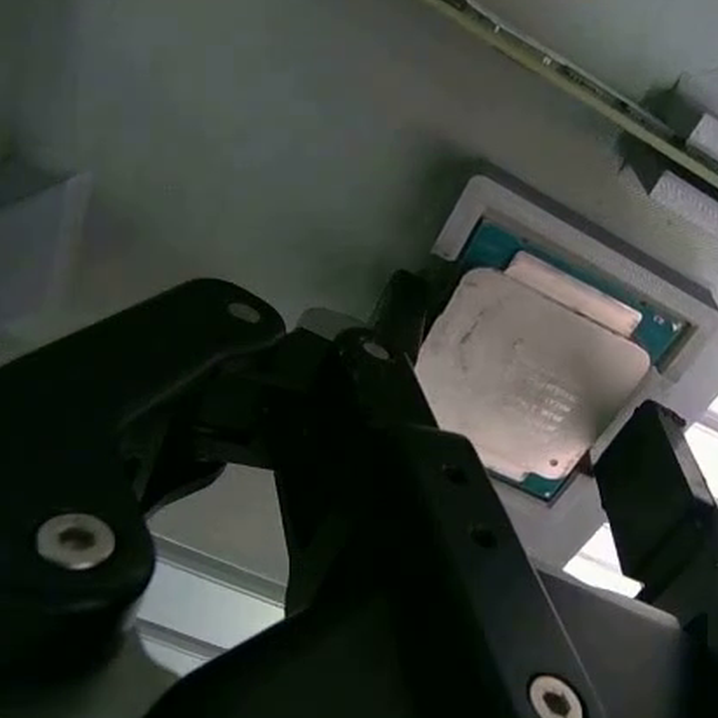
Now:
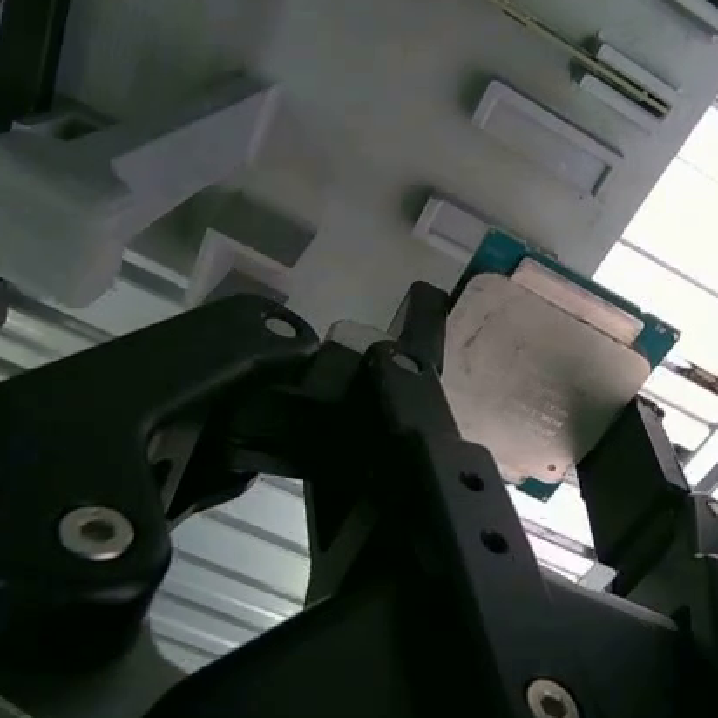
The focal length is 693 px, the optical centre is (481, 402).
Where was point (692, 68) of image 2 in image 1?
out of view
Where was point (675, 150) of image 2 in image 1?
out of view
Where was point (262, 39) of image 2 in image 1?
[38, 100]
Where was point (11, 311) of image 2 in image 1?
out of view
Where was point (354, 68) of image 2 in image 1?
[216, 152]
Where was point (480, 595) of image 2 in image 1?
on the gripper
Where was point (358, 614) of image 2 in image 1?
on the gripper
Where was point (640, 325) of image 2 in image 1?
moved
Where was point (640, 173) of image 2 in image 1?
out of view
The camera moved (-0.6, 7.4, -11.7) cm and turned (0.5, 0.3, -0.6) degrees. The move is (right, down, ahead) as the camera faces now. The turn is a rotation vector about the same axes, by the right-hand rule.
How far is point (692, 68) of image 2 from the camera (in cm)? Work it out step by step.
Same point in image 1: out of view, so can't triangulate
Estimated depth ≈ 24.7 cm
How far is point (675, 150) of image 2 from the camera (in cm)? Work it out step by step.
Same point in image 1: out of view, so can't triangulate
Estimated depth ≈ 26.2 cm
